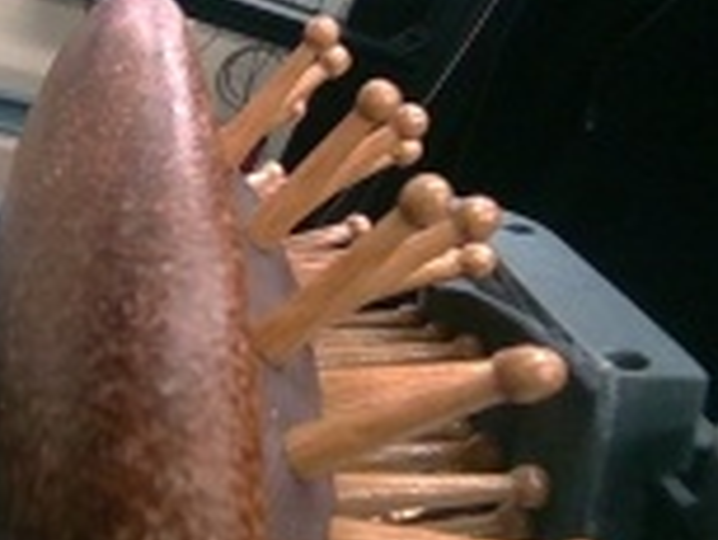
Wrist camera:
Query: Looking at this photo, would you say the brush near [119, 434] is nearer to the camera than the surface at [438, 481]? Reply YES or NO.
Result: YES
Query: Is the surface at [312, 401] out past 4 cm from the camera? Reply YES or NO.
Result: YES
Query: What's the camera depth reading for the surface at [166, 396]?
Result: approx. 6.8 cm
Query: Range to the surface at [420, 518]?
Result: approx. 9.6 cm
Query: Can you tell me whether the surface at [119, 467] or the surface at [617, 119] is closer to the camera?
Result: the surface at [119, 467]
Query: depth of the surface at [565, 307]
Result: approx. 9.8 cm
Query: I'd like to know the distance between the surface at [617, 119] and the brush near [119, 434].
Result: approx. 143.9 cm
